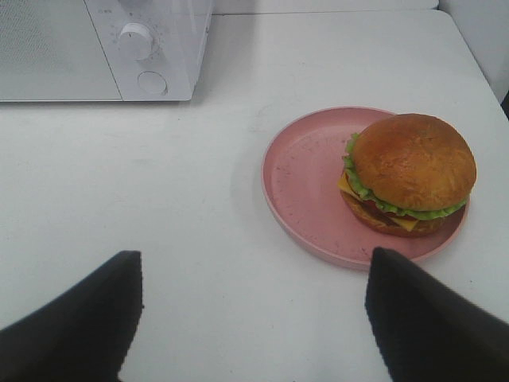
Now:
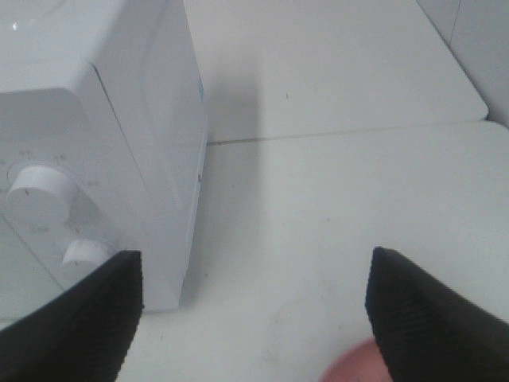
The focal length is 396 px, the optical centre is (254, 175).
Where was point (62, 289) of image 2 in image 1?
[112, 74]
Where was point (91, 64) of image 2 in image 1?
out of view
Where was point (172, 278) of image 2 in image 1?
[189, 75]
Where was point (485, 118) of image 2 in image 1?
[436, 8]
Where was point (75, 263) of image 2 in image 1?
[129, 34]
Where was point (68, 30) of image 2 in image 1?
out of view
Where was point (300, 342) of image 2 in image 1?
[274, 125]
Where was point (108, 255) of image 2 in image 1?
[150, 35]
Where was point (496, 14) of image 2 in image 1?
out of view
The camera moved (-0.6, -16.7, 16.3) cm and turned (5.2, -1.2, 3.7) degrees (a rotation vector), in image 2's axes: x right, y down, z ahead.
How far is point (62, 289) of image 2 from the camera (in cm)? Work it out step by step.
In image 1: (112, 74)
Lens distortion: small
Corrected for the turn = (112, 74) rotated by (-5.2, 1.2, -3.7) degrees = (119, 121)
Shift in y = 121 - 289 = -168 px
Pixels from centre = 121 - 175 = -54 px
Depth = (focal length * move down - pixels from centre * move ahead) / shift = (396 * (-16.7) - (-54) * 16.3) / (-168) = (-6613.2 - (-880.2)) / (-168) = -5733 / (-168) = 34.1 cm
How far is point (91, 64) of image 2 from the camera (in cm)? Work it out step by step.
In image 1: out of view, so can't triangulate
Depth by eye ~ 23.4 cm
